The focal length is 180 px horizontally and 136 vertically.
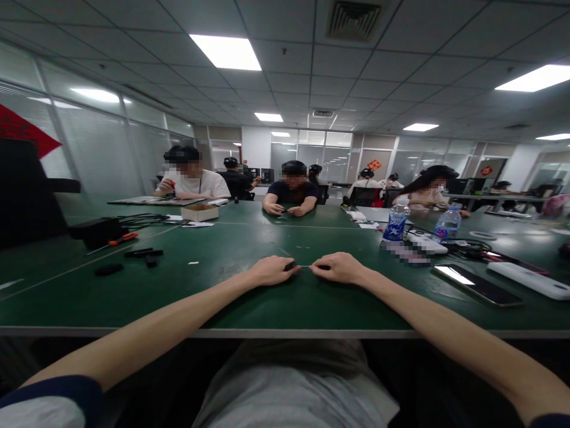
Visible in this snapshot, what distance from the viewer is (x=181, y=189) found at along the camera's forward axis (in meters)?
1.586

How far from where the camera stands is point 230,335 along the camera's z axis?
294mm

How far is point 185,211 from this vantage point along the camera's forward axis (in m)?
0.905

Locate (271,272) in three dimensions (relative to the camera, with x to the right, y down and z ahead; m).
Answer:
(-0.026, 0.161, 0.391)

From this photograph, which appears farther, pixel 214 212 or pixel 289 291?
pixel 214 212

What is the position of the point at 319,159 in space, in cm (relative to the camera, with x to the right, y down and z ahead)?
(103.4, -211.5, 536.0)

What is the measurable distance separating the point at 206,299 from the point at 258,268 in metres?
0.112

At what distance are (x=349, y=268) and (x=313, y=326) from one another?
0.485 feet

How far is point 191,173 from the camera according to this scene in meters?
1.627

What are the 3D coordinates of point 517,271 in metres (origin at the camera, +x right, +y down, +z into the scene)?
(0.604, 0.198, 0.398)

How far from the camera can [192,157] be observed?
1.606 m

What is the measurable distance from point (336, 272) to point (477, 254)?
55.2cm

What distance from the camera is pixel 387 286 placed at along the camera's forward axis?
323 mm

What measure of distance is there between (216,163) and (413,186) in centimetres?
715.3

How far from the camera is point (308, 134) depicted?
5511mm

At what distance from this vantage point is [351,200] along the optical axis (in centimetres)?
280.5

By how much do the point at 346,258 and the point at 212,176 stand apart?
1537mm

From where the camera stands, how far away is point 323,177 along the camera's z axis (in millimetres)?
5596

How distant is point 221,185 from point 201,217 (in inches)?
32.66
